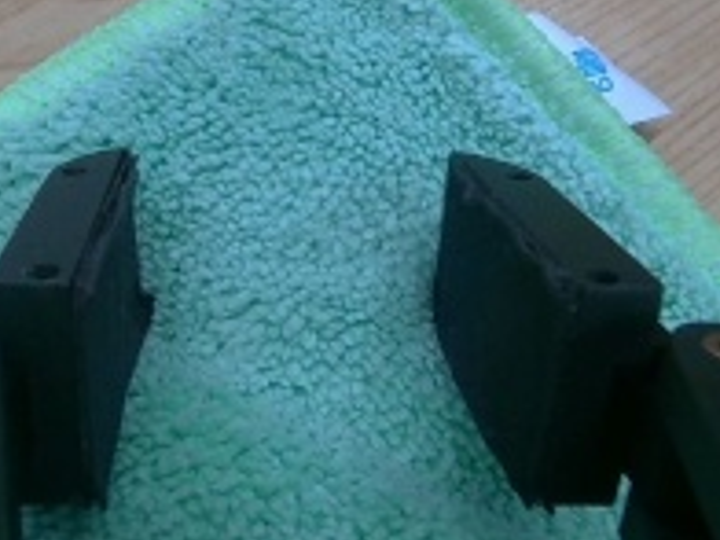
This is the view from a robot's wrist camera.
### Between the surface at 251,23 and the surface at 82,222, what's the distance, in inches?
1.9 inches

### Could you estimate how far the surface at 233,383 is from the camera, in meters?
0.095 meters

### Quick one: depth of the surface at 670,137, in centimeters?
13.6 centimeters

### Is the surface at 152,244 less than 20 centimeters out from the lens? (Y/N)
Y

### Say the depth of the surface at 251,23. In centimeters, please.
11.3 centimeters

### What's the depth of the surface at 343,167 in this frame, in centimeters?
10.7 centimeters

